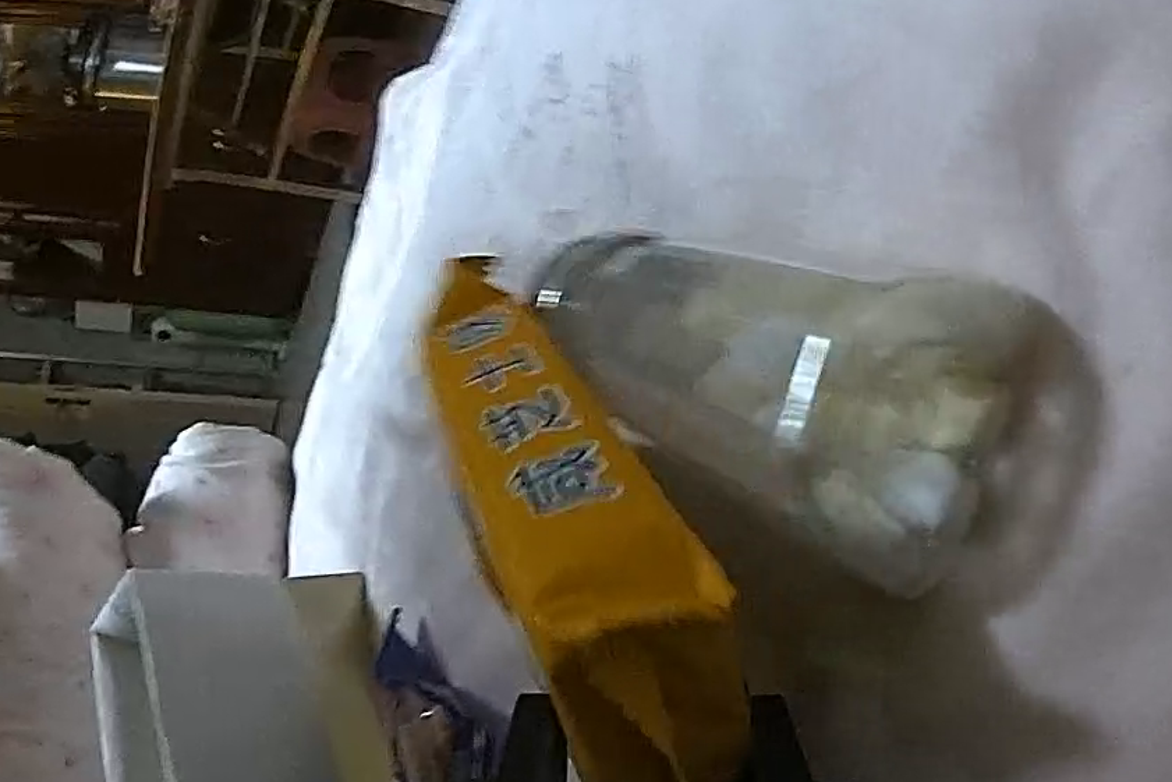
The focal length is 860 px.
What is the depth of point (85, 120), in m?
1.701
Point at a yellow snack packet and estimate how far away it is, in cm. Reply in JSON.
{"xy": [618, 600], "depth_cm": 9.4}
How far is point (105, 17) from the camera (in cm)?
127.6
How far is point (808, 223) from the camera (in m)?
0.117
